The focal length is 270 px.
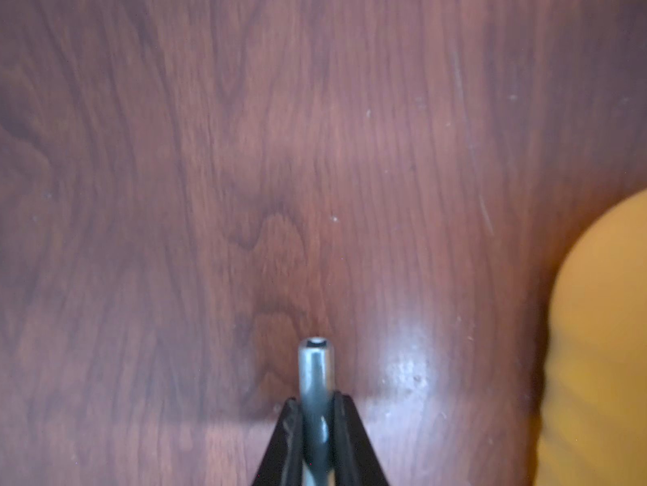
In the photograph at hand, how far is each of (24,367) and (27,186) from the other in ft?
0.211

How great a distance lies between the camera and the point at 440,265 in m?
0.096

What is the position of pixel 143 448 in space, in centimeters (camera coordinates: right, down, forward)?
(-7.2, 7.6, 10.6)

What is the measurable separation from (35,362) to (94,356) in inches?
0.92

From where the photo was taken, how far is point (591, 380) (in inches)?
3.05

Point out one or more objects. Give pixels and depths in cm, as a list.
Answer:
- slim grey socket [314, 365]: 8.3 cm
- tub [631, 337]: 6.7 cm

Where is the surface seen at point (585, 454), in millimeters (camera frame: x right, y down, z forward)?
(77, 58, 79)

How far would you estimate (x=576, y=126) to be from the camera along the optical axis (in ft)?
0.299

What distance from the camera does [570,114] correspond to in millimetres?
90

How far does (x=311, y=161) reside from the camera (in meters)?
0.092

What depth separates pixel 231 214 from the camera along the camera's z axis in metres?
0.094

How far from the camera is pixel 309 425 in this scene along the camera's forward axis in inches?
3.26

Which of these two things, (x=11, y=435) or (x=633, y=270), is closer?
(x=633, y=270)

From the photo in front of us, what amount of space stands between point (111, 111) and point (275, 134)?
0.055m

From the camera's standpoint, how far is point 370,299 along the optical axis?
0.098 metres

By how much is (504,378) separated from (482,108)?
0.091m
